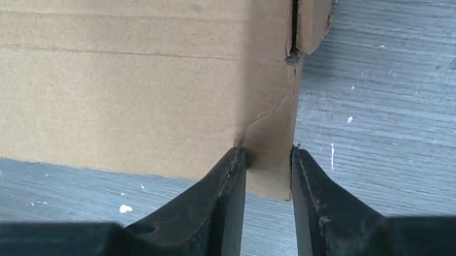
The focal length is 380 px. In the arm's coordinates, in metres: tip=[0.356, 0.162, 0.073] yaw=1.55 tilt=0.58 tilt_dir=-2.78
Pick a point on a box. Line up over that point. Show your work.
Box: at (132, 16)
Where the gripper would land: (265, 153)
Error right in the image ≈ -0.047 m
Error up in the image ≈ 0.052 m
Image right, in the arm's axes = (cos(yaw), sin(yaw)) = (cos(1.55), sin(1.55)) = (0.021, 1.000)
Image up, in the arm's axes = (-sin(yaw), cos(yaw)) = (-1.000, 0.021)
Move = error right × image right + error up × image up = -0.047 × (0.021, 1.000) + 0.052 × (-1.000, 0.021) = (-0.053, -0.046) m
Target = tip + move = (0.356, 0.162) + (-0.053, -0.046) = (0.303, 0.116) m
Length of the move = √((-0.053)² + (-0.046)²) = 0.070 m
Lined up before moving (within 0.02 m)? 0.070 ≥ 0.02, so no
